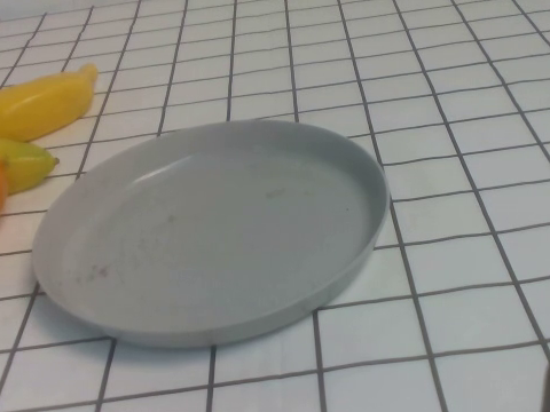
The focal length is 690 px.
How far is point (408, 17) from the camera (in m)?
0.607
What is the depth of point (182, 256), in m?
0.376
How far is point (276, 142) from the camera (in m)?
0.445
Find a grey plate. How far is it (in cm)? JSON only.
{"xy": [210, 230], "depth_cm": 39.1}
